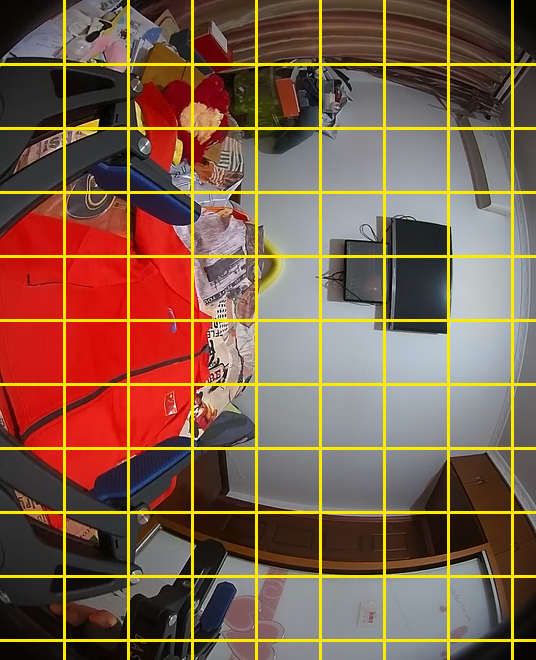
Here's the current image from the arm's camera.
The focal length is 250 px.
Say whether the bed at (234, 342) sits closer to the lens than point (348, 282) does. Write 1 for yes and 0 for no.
1
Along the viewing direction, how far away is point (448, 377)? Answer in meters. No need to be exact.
1.5
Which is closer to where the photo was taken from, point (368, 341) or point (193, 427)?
point (193, 427)
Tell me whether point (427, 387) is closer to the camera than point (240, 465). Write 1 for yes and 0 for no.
1
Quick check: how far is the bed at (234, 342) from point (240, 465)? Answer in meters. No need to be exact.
1.6
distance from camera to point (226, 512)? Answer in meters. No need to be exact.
1.8
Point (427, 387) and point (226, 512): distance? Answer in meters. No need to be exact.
2.0
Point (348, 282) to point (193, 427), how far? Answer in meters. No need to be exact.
1.2
